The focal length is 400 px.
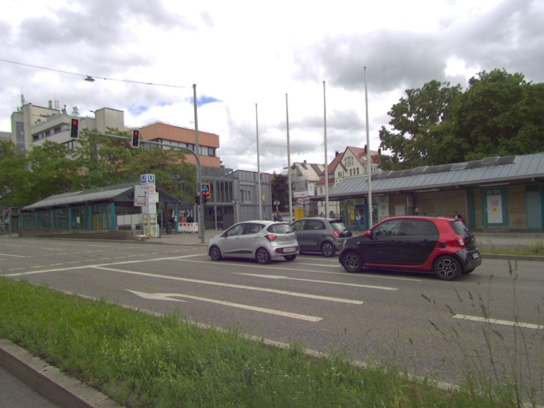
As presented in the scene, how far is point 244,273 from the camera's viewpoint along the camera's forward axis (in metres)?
11.3

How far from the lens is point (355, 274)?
35.4ft

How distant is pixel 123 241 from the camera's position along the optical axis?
2962cm

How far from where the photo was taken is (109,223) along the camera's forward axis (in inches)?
1381

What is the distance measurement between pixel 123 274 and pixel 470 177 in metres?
24.0

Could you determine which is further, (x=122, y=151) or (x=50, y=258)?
(x=122, y=151)

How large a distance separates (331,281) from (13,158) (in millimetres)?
65974

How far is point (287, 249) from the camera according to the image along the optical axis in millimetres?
13742

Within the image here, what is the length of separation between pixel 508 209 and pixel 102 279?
78.6ft

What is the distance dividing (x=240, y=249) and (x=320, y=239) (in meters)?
3.43

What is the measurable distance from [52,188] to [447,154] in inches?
2096

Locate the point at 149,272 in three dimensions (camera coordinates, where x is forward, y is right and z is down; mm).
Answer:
(11999, -3693, 2005)

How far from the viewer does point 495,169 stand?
26746 mm

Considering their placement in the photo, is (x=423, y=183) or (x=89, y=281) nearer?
(x=89, y=281)

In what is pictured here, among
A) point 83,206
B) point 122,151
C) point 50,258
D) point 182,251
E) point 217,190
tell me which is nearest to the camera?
point 50,258

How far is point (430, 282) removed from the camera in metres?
9.15

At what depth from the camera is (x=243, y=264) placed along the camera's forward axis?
1384 centimetres

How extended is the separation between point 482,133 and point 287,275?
4438 cm

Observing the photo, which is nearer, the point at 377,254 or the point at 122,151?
the point at 377,254

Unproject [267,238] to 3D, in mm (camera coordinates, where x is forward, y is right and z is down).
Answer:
(13529, -155, 1152)

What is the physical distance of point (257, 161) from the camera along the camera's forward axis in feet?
78.6

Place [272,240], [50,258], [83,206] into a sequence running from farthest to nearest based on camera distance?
[83,206]
[50,258]
[272,240]

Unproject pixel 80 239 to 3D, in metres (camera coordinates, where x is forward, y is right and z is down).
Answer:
(34.08, -16.44, 2.94)
